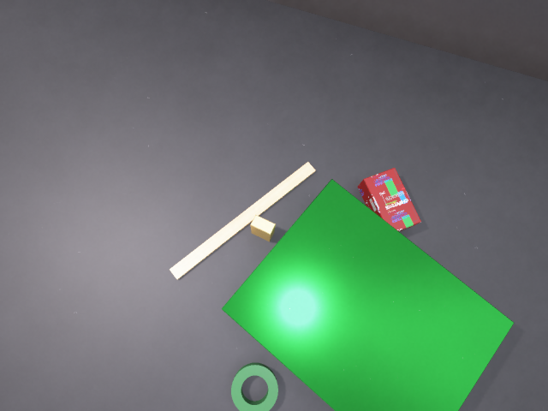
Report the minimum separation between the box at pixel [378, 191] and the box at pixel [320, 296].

0.5 cm

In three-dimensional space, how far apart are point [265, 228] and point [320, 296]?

10.2 cm

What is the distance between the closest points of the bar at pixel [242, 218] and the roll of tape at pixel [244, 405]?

13.6 cm

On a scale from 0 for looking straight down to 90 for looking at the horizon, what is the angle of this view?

15 degrees

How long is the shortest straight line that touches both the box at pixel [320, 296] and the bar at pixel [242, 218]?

3.3 cm

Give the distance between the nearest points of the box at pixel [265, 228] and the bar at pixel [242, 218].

0.7 cm

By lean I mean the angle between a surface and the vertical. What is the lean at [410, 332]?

90 degrees

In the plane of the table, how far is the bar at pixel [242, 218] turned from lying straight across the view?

39 degrees

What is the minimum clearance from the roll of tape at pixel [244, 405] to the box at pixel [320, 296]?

2.0 cm

